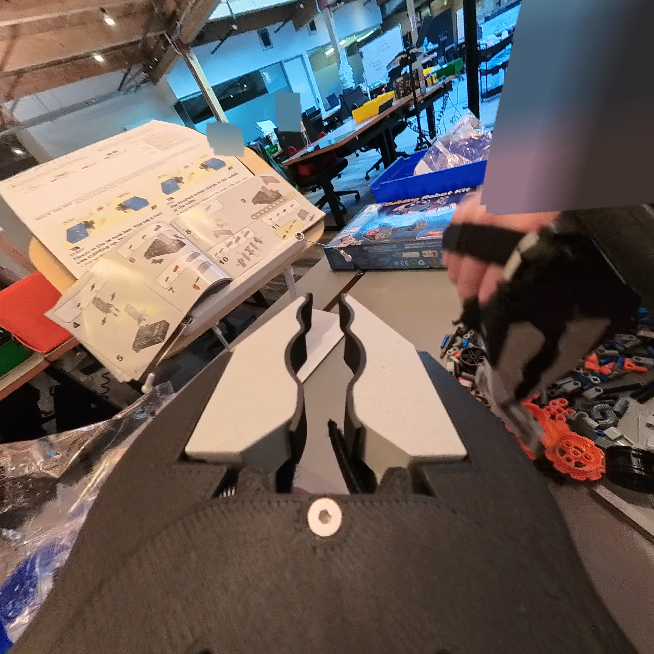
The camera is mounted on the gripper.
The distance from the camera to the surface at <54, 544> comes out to 225 mm.
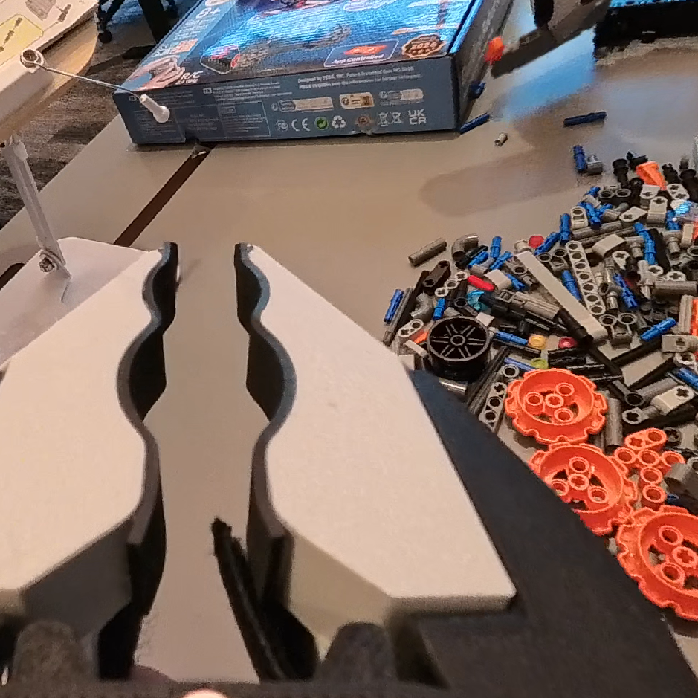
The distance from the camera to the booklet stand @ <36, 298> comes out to 437 mm.
